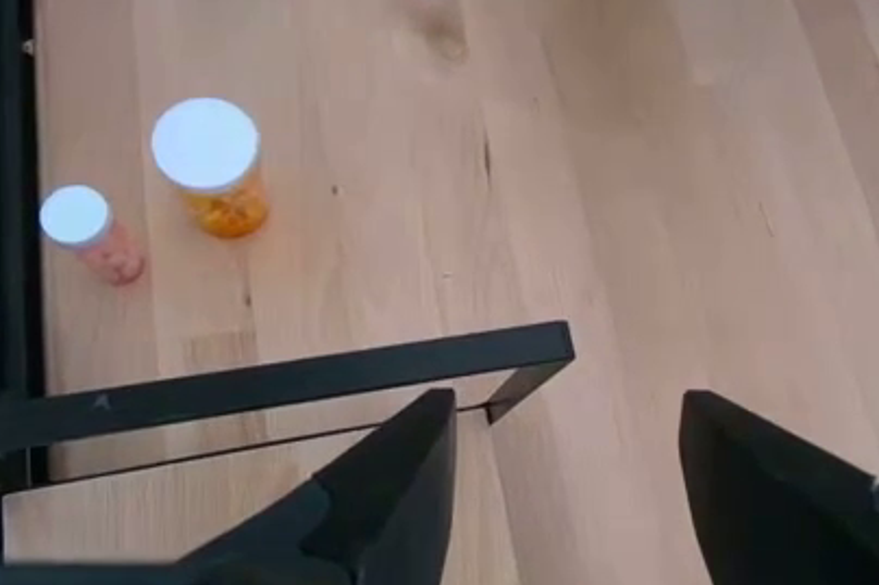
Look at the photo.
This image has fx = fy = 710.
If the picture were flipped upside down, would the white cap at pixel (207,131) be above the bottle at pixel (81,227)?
no
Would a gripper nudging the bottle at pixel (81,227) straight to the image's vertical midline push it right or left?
right
